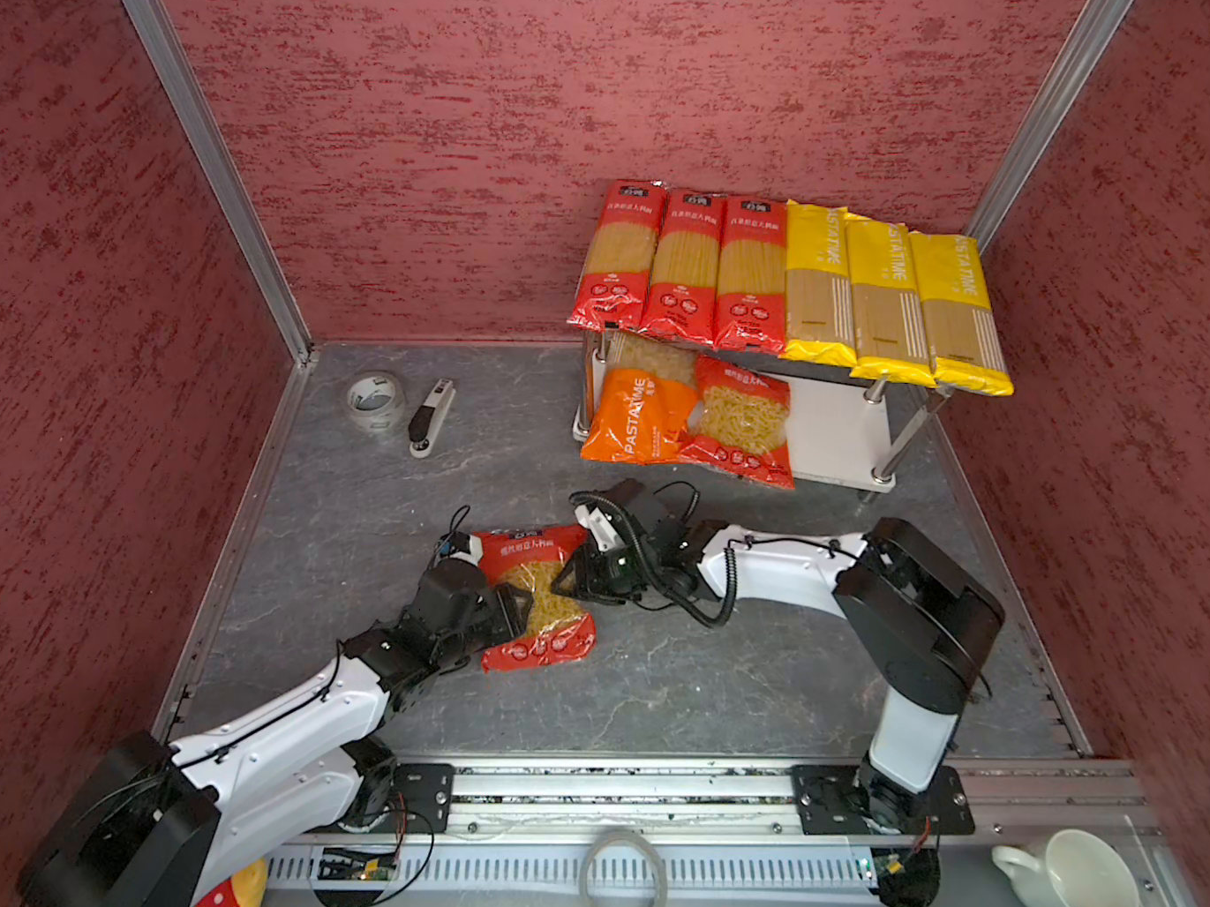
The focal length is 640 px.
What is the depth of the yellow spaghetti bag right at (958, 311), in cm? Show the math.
Endpoints: (926, 316), (990, 306)
Physical size ≈ 8.0 cm
Size in pixels = √((990 − 926)² + (316 − 306)²) = 65 px
Depth = focal length × physical size ÷ size in pixels = 640 × 8.0 ÷ 65 = 78.8 cm
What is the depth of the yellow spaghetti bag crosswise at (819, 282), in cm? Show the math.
Endpoints: (787, 280), (851, 284)
Physical size ≈ 7.8 cm
Size in pixels = √((851 − 787)² + (284 − 280)²) = 64 px
Depth = focal length × physical size ÷ size in pixels = 640 × 7.8 ÷ 64 = 78.0 cm
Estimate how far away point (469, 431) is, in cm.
110.6
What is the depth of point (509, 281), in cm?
115.0
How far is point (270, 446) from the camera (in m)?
1.143
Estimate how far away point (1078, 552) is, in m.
0.858
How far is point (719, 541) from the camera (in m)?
0.663
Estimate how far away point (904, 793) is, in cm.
64.1
